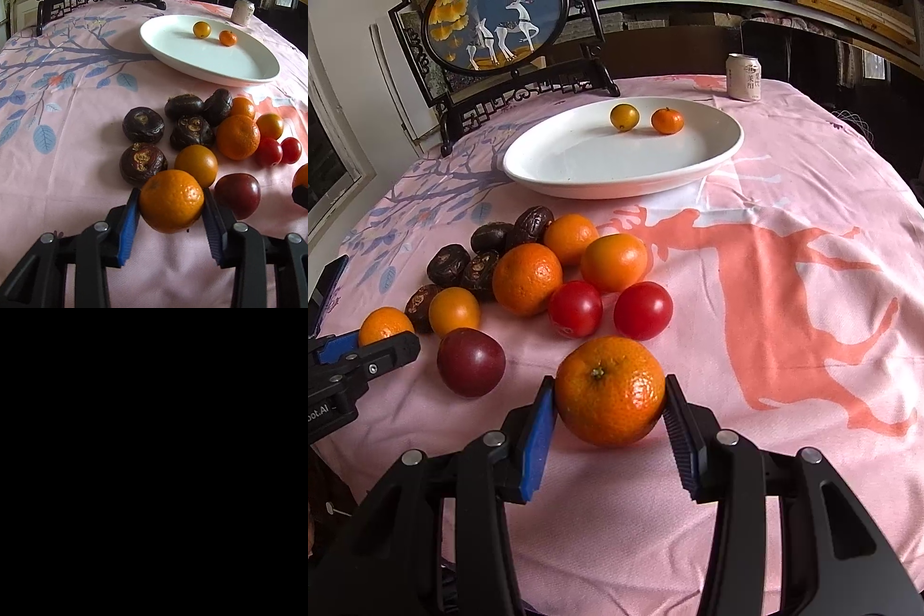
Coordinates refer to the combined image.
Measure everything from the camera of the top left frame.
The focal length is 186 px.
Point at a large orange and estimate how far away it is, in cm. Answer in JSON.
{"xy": [171, 201], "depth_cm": 9.8}
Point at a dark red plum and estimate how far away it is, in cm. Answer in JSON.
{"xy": [237, 196], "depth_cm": 13.1}
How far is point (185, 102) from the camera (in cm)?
18.4
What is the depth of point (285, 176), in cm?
18.2
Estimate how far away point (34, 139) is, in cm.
16.7
